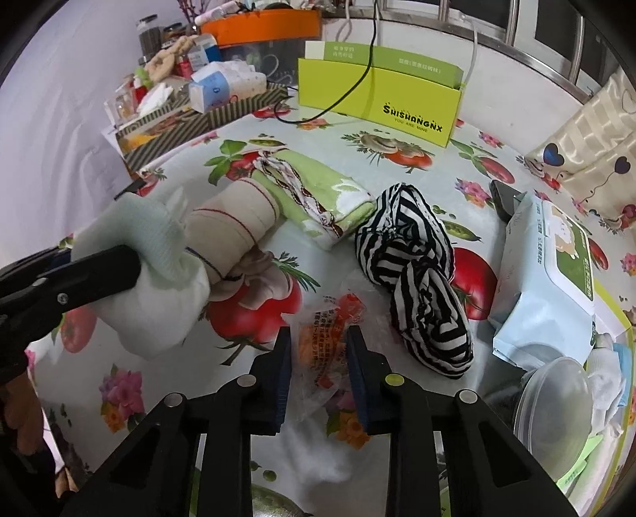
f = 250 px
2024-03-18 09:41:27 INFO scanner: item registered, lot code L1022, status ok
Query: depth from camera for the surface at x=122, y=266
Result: 77mm.
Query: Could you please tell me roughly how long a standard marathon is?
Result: About 42.2 kilometres
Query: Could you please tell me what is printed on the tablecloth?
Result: Vegetables and flowers
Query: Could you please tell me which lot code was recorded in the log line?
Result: L1022
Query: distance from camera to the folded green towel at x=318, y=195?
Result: 172mm.
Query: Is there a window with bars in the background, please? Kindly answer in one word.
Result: Yes
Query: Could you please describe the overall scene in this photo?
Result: Dark gripper jaws reach over a table covered with a white cloth printed with vegetables and flowers. Several rolled or bundled fabrics and a small clear packet lie in the middle. Boxes, a pack of wipes and other household items sit around the edges, with a barred window behind.
